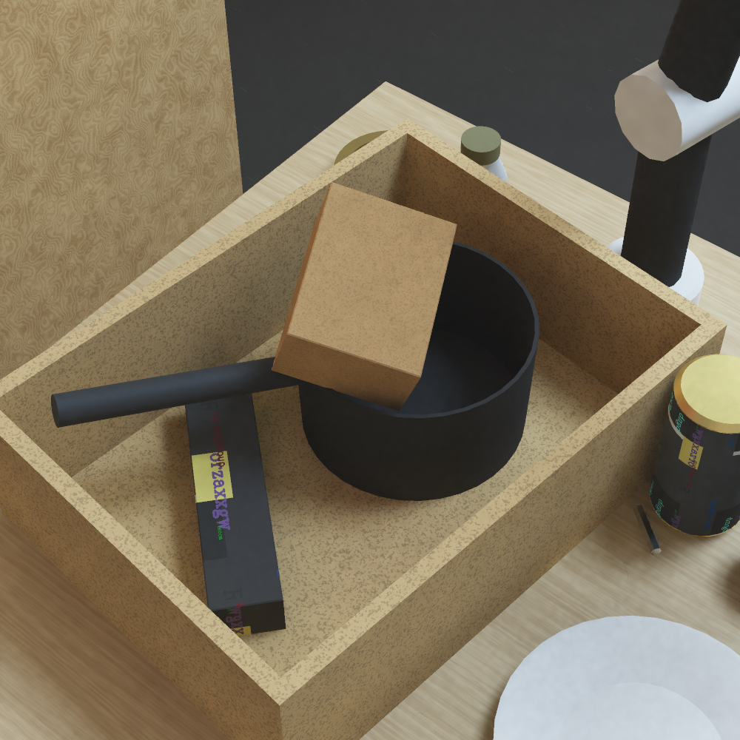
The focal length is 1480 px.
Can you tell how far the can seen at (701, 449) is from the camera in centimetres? approx. 94.7 cm
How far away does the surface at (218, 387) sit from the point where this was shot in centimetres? approx. 97.3 cm
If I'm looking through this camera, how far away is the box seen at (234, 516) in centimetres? approx. 98.4 cm
